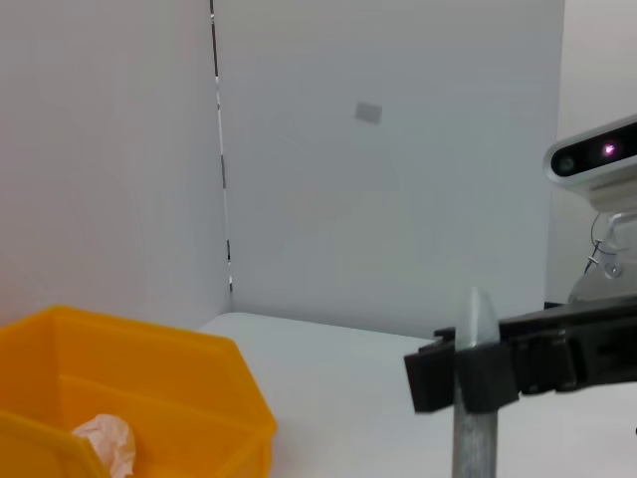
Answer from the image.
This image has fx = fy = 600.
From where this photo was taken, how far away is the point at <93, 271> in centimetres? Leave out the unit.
58.8
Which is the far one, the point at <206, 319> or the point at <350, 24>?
point at <206, 319>
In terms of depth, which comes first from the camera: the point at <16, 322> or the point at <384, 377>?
point at <16, 322>
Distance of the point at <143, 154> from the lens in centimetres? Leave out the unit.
64.4
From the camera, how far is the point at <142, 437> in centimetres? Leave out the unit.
48.1
